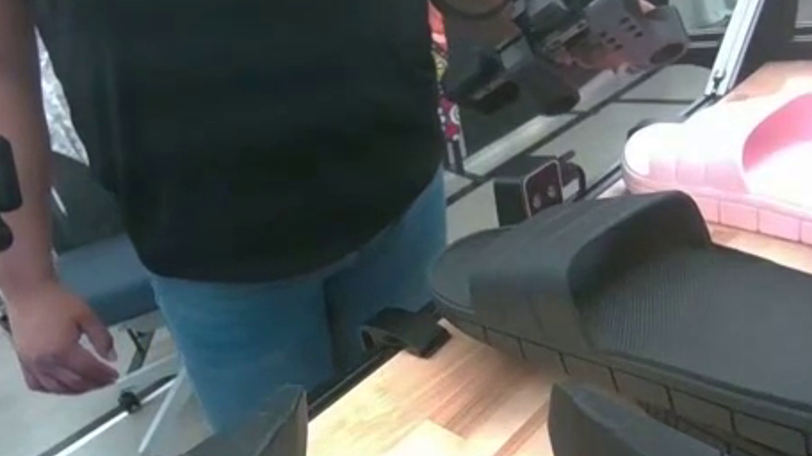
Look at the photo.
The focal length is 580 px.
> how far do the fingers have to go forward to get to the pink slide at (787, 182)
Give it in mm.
273 mm
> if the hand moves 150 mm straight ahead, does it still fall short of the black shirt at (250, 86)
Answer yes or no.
yes
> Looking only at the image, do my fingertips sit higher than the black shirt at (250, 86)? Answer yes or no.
no
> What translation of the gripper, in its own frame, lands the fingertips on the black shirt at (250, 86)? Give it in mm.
left by 106 mm / up by 57 mm / forward by 371 mm
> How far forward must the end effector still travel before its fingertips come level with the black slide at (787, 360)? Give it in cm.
9.1 cm
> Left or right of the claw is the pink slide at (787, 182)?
right
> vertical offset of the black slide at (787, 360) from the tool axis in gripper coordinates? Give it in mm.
down by 36 mm
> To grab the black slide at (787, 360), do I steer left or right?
right
